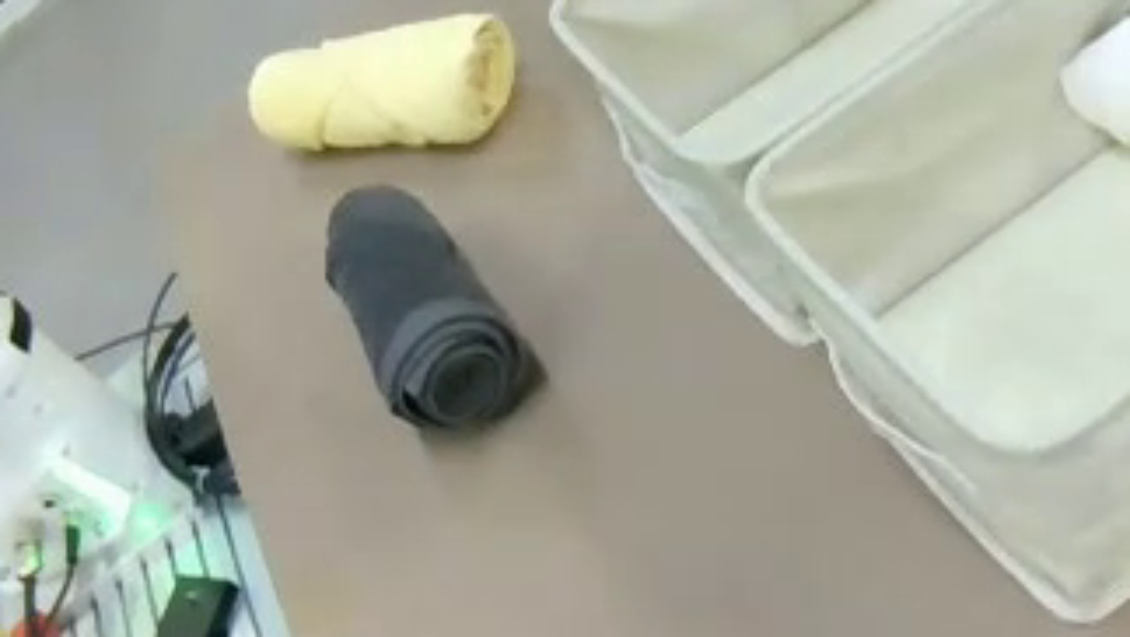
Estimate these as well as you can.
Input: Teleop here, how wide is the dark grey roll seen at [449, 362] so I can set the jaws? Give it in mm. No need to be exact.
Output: 77 mm
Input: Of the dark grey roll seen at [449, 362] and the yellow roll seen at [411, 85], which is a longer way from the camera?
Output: The yellow roll
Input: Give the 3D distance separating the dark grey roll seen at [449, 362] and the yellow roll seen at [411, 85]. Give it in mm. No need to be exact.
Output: 281 mm
